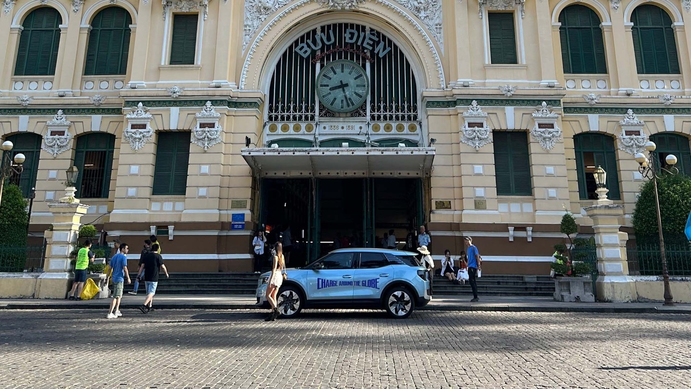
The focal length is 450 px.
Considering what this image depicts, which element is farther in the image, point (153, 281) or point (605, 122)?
point (605, 122)

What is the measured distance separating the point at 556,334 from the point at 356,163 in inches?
481

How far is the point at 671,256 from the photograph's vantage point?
51.5 ft

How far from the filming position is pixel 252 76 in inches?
861

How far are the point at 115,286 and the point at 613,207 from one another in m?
16.2

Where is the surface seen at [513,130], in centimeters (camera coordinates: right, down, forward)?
(786, -297, 2088)

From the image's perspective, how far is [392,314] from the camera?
1185 centimetres

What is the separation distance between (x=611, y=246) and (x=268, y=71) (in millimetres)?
16828

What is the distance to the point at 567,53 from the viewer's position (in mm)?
22344

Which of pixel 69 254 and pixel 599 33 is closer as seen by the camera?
pixel 69 254

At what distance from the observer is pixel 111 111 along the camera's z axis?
72.6ft

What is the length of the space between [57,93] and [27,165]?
3855mm

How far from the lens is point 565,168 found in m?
20.5

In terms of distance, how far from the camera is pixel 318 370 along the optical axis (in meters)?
6.45

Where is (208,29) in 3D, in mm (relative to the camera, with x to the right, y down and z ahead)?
(-6779, -8180, 22109)

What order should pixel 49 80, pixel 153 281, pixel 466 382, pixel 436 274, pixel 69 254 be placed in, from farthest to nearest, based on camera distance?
pixel 49 80 → pixel 436 274 → pixel 69 254 → pixel 153 281 → pixel 466 382

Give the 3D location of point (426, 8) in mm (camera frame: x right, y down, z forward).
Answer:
(4079, -9324, 22406)

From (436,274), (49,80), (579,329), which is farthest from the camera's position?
(49,80)

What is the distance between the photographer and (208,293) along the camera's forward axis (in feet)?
57.4

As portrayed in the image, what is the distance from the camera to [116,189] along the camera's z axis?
67.3ft

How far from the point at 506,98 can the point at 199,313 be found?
16173 millimetres

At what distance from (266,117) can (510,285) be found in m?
13.6

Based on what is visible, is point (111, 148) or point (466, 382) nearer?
point (466, 382)
